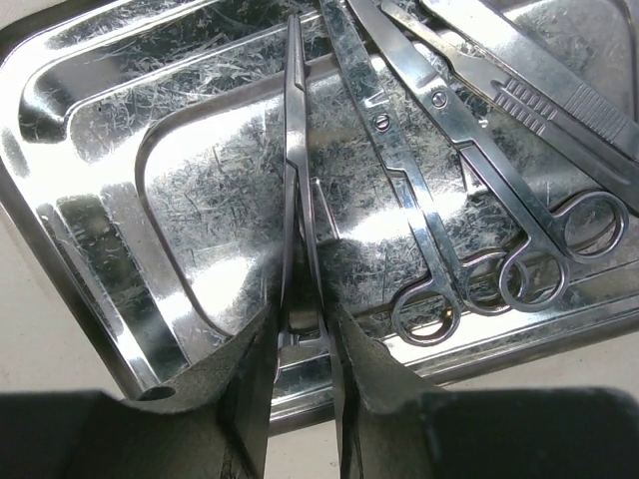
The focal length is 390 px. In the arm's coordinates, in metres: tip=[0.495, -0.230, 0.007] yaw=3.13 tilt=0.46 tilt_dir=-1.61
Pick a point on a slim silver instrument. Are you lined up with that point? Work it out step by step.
Slim silver instrument: at (544, 227)
Going straight down, the gripper lands at: (304, 306)
Error right in the image ≈ 0.080 m
Error up in the image ≈ 0.035 m
Image right, in the arm's axes = (cos(yaw), sin(yaw)) = (cos(3.13), sin(3.13)) = (-1.000, 0.012)
Image up, in the arm's axes = (-sin(yaw), cos(yaw)) = (-0.012, -1.000)
Move = error right · image right + error up · image up = 0.080 · (-1.000, 0.012) + 0.035 · (-0.012, -1.000) = (-0.080, -0.034) m
Target = tip + move = (0.495, -0.230) + (-0.080, -0.034) = (0.415, -0.264) m
Distance to move = √((-0.080)² + (-0.034)²) = 0.087 m
Lined up (within 0.02 m)? 0.087 ≥ 0.02, so no
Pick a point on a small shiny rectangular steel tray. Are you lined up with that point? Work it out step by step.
Small shiny rectangular steel tray: at (141, 124)
Going straight down, the gripper lands at: (304, 306)
Error right in the image ≈ -0.047 m
Error up in the image ≈ 0.067 m
Image right, in the arm's axes = (cos(yaw), sin(yaw)) = (cos(3.13), sin(3.13)) = (-1.000, 0.012)
Image up, in the arm's axes = (-sin(yaw), cos(yaw)) = (-0.012, -1.000)
Move = error right · image right + error up · image up = -0.047 · (-1.000, 0.012) + 0.067 · (-0.012, -1.000) = (0.046, -0.068) m
Target = tip + move = (0.495, -0.230) + (0.046, -0.068) = (0.541, -0.298) m
Distance to move = √(0.046² + (-0.068)²) = 0.082 m
Lined up (within 0.02 m)? 0.082 ≥ 0.02, so no
